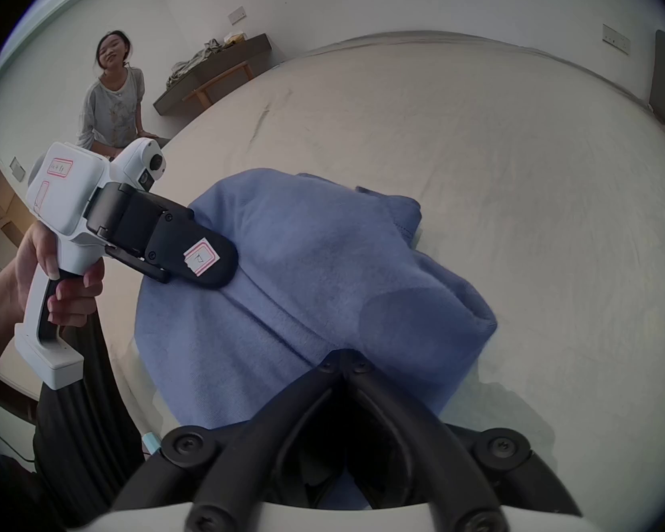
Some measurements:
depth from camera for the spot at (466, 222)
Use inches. Depth: 5.4 in.
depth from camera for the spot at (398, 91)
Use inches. Depth: 10.9 in.
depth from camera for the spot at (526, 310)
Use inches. Depth: 3.9 in.
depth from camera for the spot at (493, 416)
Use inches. Depth: 3.1 in.
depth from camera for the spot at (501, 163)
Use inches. Depth: 6.0 in.
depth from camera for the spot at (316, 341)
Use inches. Depth: 4.4 in.
